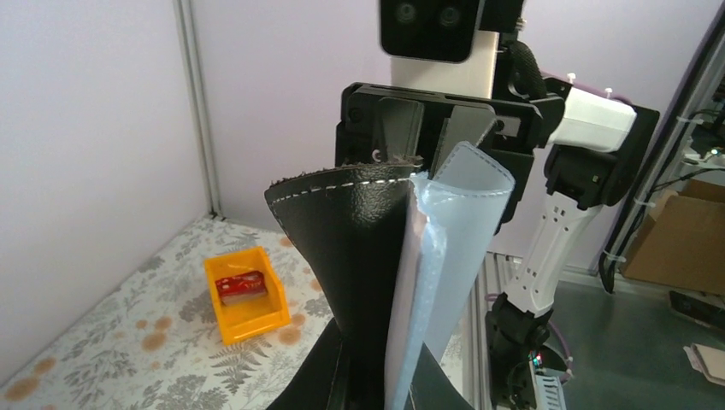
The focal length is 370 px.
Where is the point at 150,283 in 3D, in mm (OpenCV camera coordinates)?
(-449, 167, 774)

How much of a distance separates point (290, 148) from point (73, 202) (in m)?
0.45

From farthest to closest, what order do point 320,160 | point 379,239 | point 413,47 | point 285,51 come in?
point 320,160 > point 285,51 > point 413,47 > point 379,239

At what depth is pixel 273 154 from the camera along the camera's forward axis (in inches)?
36.67

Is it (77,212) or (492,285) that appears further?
(492,285)

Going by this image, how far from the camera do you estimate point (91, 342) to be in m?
0.64

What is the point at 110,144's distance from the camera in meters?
0.68

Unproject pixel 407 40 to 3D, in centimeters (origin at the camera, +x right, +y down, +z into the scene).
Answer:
(1.9, -7.2, 16.3)

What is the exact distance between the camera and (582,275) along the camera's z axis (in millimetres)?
872

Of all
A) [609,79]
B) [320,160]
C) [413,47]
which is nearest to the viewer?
[413,47]

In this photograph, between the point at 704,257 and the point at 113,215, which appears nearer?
the point at 113,215

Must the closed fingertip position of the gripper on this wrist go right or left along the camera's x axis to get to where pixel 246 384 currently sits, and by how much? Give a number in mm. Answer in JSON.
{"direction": "left", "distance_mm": 193}

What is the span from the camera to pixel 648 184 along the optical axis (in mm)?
746

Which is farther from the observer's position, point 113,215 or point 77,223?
point 113,215

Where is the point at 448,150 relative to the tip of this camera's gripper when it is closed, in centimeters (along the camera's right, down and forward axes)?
(3.4, -5.7, 6.0)

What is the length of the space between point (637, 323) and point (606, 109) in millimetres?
605

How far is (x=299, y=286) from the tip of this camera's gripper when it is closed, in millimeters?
728

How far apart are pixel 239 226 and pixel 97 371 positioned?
1.449 ft

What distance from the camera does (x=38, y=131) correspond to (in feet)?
1.82

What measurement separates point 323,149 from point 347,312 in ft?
2.74

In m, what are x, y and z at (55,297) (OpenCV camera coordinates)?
(-0.531, 0.161, 0.629)

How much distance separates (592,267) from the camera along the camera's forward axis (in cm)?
87.7

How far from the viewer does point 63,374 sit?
0.59 m

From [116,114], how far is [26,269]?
299 millimetres

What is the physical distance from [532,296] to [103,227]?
30.48 inches

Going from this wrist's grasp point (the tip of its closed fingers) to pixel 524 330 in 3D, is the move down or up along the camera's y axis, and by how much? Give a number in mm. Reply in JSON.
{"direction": "down", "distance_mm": 165}

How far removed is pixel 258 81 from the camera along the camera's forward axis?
84.6cm
